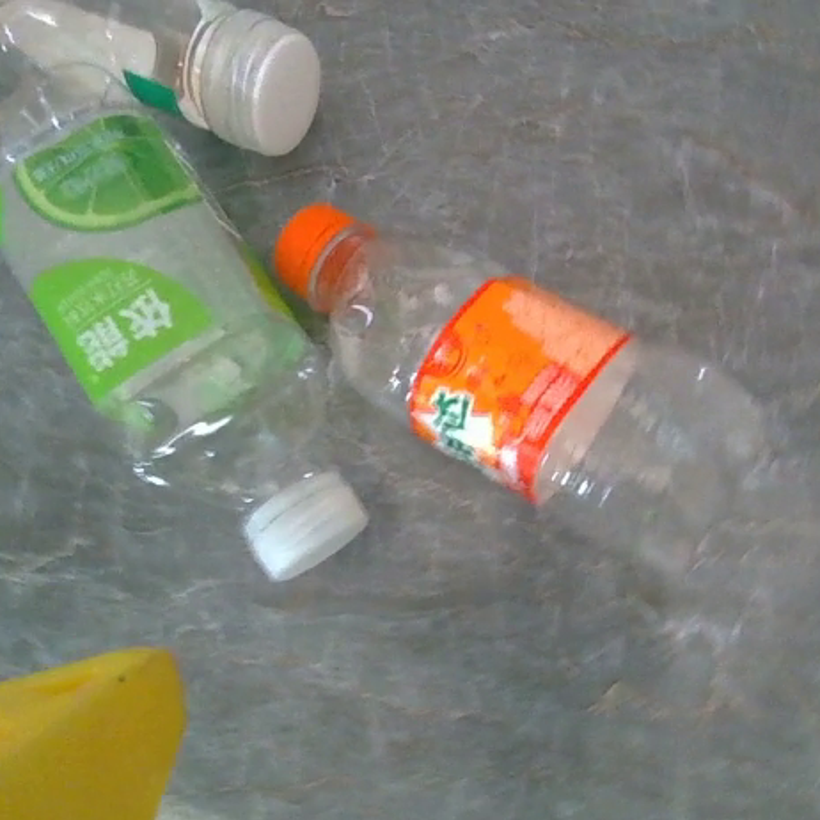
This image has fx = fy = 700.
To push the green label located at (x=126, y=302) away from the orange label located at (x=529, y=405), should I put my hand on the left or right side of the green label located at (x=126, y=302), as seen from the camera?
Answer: right
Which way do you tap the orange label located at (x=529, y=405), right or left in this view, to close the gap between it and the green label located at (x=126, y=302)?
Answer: left
